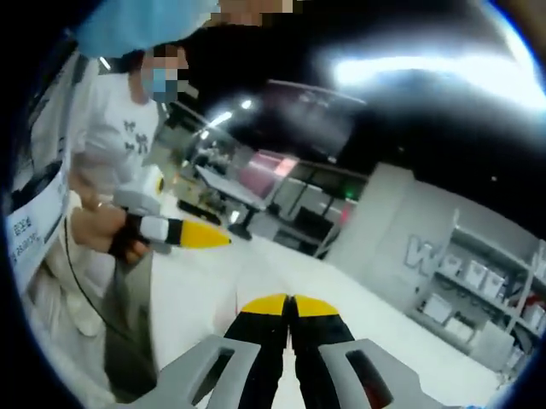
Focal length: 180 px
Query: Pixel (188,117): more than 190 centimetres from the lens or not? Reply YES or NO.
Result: YES
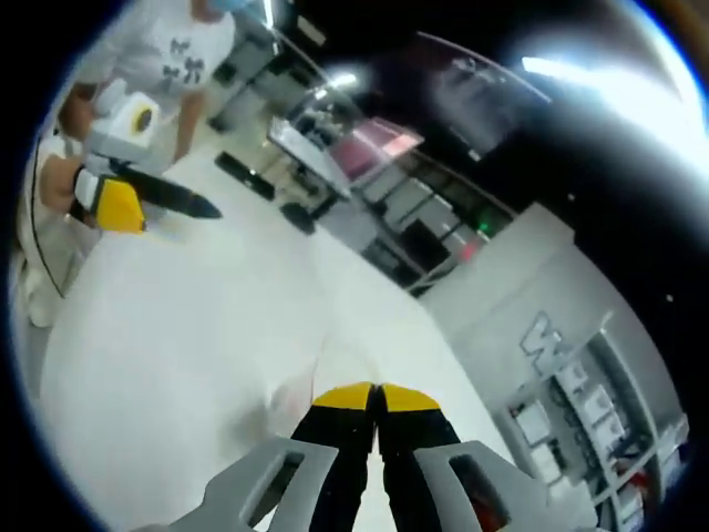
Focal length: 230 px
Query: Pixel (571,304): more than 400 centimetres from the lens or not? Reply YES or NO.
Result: NO
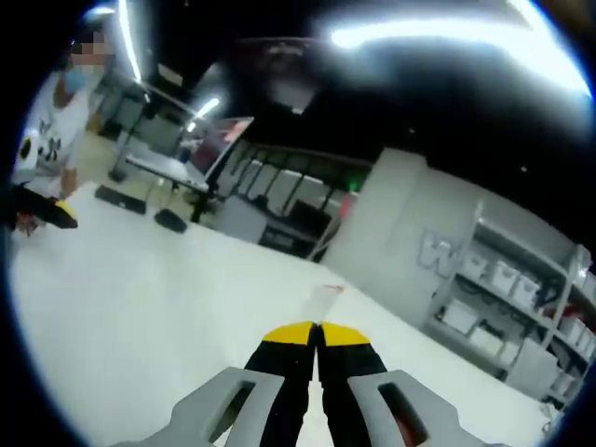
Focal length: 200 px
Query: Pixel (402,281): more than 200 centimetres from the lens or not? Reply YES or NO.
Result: YES
